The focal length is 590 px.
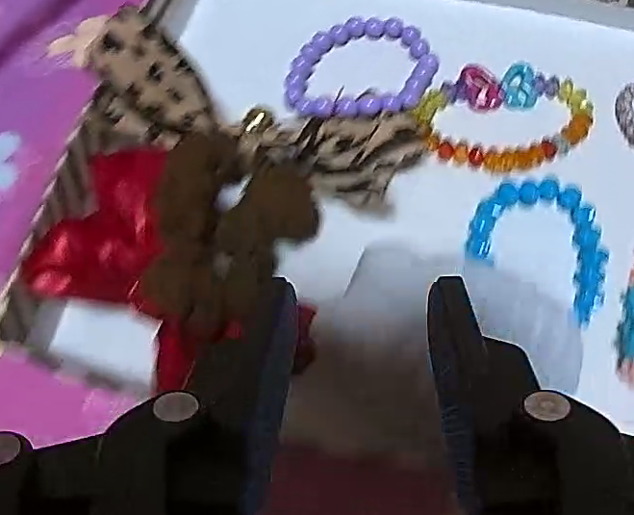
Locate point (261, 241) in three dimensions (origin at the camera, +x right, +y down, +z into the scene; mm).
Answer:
(-19, -5, 201)

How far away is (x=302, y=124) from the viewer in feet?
0.758

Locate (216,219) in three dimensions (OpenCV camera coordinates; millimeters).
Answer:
(-34, -12, 201)

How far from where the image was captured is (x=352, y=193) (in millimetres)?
231

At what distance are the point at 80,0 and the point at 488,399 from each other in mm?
304

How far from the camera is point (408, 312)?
7.01 inches

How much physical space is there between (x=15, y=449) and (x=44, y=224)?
0.451 ft

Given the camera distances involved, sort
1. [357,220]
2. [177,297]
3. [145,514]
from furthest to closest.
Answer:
[357,220], [177,297], [145,514]

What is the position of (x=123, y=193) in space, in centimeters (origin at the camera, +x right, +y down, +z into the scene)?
(-7.1, -2.2, 20.8)

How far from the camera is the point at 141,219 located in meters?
0.204

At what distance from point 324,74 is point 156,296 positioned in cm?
13.2

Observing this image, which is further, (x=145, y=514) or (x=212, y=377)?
(x=212, y=377)

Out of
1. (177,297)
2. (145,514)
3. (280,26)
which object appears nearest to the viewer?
(145,514)

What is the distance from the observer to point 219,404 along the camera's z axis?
0.290 ft

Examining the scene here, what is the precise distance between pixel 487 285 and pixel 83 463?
0.126 metres

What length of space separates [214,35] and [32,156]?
107mm

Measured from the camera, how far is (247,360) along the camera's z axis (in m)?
0.098

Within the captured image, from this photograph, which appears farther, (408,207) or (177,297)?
(408,207)

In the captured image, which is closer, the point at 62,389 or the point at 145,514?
the point at 145,514

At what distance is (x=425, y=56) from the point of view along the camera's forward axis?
0.253m

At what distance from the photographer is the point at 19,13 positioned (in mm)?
270

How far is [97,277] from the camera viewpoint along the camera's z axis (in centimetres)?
19.4

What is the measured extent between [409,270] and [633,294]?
0.314 ft
